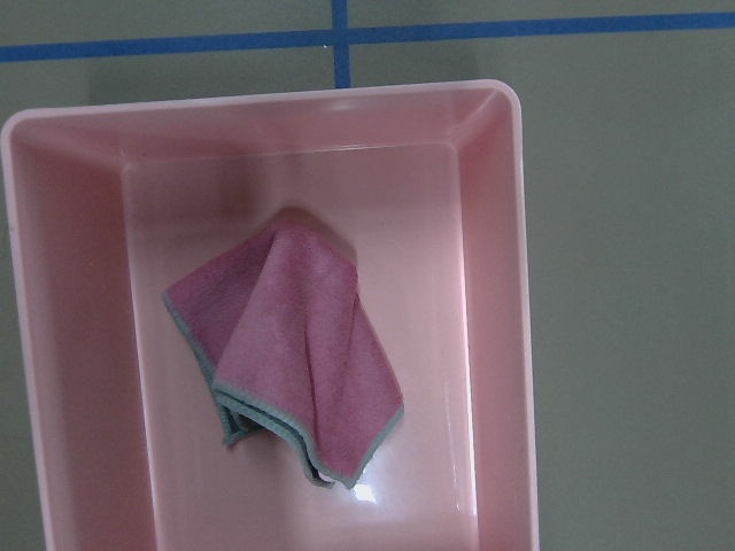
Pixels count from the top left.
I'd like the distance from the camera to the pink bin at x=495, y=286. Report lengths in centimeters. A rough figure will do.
About 30 centimeters

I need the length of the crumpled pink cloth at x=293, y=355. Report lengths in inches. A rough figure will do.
About 7 inches

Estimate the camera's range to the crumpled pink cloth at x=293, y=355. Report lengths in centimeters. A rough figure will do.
About 31 centimeters

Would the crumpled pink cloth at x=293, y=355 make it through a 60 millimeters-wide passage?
No

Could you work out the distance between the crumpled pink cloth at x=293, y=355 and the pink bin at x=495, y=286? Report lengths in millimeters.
About 122 millimeters

